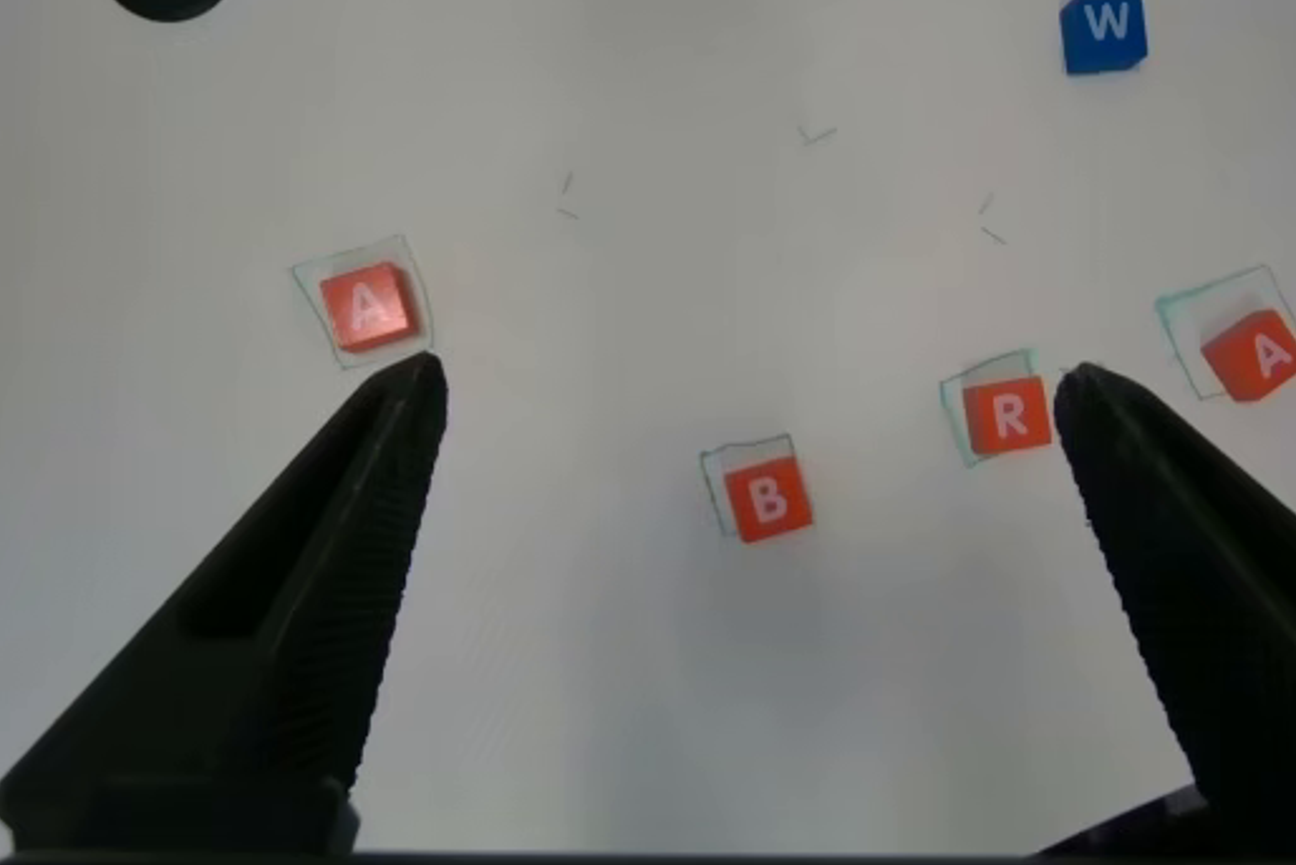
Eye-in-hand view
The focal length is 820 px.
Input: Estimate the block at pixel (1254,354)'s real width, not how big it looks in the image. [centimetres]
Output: 3.3 cm
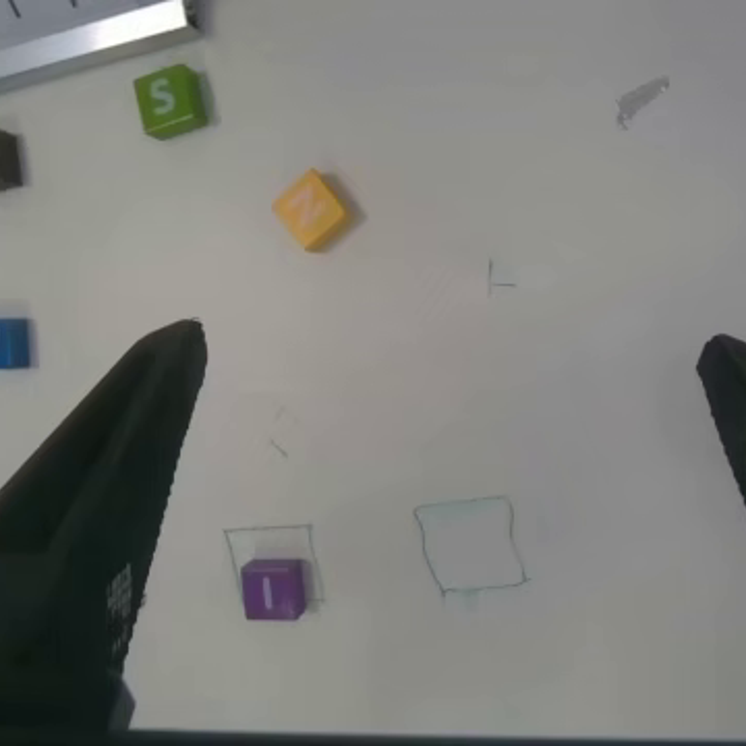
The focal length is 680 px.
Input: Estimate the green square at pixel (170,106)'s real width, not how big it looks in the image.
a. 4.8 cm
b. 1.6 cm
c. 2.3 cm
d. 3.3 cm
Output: d
